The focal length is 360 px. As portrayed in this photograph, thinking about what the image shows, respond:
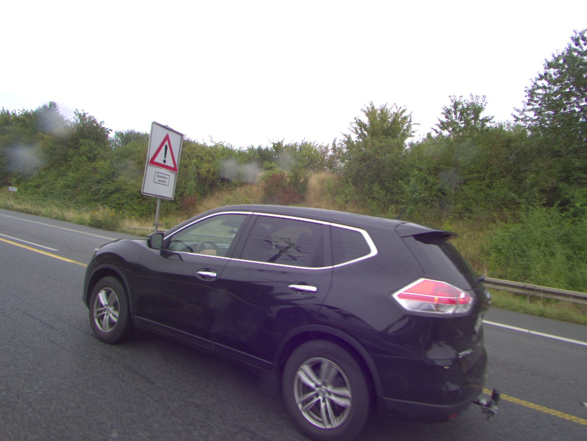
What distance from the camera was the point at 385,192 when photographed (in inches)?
792

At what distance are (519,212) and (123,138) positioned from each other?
120 ft

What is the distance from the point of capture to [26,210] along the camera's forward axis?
91.9 feet

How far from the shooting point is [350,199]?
2104 centimetres

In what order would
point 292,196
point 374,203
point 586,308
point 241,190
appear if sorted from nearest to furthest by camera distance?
point 586,308 < point 374,203 < point 292,196 < point 241,190

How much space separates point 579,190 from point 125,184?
1126 inches

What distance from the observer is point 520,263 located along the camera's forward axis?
12316mm

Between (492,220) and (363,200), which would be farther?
(363,200)

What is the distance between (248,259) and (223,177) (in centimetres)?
2680

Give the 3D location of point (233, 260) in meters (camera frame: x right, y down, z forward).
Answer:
(-0.54, 0.35, 3.31)

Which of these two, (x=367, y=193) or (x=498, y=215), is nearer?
(x=498, y=215)

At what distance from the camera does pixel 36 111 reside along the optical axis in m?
49.7

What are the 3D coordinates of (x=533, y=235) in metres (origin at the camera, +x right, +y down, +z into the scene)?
(9.43, 0.58, 13.74)

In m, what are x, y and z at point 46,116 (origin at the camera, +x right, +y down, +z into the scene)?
(-29.46, -11.93, 45.22)

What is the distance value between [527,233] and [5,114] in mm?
70224

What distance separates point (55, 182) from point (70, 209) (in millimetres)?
10343

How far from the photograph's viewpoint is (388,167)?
2172 centimetres

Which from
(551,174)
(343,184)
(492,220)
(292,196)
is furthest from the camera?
(343,184)

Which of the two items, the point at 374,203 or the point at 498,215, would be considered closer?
the point at 498,215

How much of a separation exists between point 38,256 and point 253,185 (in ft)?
63.0

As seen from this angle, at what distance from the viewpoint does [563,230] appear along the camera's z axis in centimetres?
1330

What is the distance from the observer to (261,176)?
26.9 m

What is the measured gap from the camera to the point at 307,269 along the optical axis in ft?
10.5
